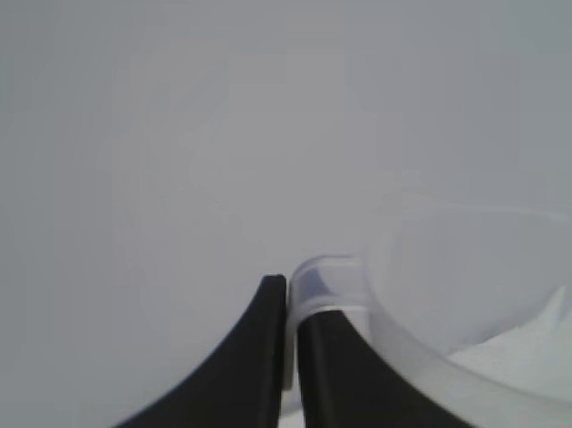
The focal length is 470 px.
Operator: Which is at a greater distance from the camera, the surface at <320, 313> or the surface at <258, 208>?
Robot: The surface at <258, 208>
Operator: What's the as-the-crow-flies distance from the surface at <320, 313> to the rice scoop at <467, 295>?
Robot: 32.0 cm
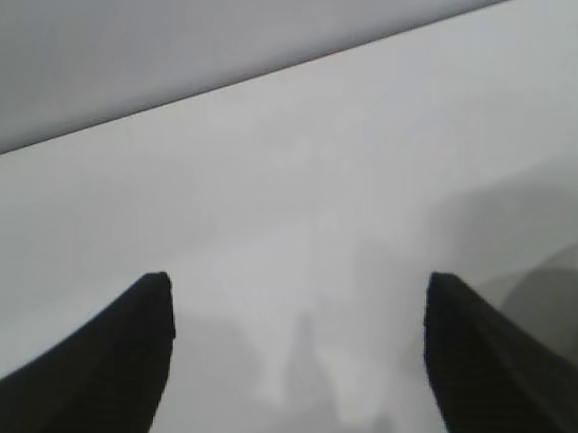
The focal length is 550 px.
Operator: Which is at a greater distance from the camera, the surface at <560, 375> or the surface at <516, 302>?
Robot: The surface at <516, 302>
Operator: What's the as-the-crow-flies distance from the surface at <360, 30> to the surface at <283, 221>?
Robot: 14.6 cm
